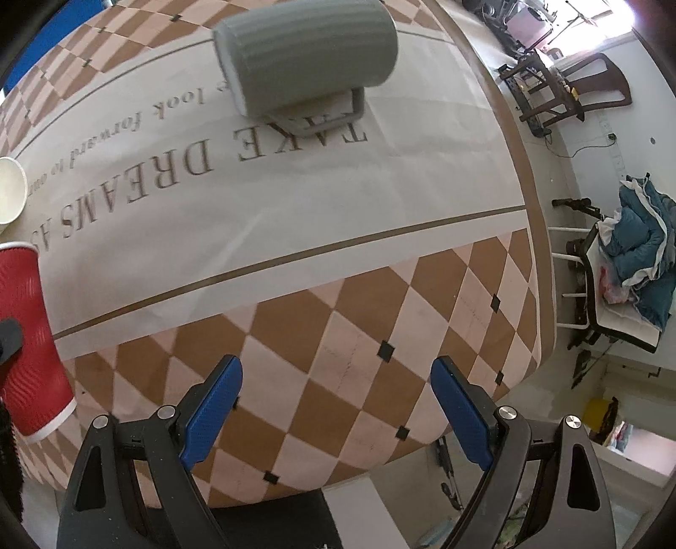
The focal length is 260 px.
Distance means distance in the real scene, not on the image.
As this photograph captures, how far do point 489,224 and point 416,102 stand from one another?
0.438 feet

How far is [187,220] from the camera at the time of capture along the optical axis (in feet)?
0.50

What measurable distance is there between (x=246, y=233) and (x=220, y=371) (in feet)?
0.32

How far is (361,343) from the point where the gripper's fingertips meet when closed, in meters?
0.06

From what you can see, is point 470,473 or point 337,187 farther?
point 470,473

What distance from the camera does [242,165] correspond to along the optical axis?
0.523 feet

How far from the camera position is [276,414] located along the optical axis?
177mm

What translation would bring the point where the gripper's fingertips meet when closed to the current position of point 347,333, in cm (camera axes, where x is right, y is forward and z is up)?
(0.7, 5.6, 0.3)

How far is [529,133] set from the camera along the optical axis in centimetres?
118.5

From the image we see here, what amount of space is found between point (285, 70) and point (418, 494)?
1689mm

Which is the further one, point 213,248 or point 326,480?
point 326,480

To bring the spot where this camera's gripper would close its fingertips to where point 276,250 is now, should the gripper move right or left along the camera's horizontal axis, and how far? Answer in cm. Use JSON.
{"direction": "left", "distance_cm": 4.1}

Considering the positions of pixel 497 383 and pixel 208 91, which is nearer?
pixel 208 91

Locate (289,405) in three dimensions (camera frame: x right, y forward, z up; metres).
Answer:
(-0.035, 0.179, -0.088)

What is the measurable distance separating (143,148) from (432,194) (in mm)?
237

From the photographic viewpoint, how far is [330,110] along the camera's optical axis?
169 millimetres

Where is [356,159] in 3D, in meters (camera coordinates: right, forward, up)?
(0.015, 0.178, 0.096)

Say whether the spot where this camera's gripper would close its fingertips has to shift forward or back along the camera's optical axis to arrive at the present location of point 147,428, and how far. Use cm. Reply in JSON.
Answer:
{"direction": "back", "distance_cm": 7.3}

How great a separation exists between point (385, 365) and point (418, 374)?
3.5 centimetres

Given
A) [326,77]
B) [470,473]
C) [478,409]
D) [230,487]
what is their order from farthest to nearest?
[470,473] > [230,487] > [326,77] > [478,409]

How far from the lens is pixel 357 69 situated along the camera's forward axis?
11.9 centimetres

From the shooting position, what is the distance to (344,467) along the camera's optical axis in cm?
19.2

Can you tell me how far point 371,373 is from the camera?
0.19 m

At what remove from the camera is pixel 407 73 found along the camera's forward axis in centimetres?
18.2

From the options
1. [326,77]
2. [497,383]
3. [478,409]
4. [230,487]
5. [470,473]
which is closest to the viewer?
[478,409]

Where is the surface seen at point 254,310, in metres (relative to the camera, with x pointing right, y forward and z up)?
(-0.055, 0.169, -0.015)

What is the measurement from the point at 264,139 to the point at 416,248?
141 mm
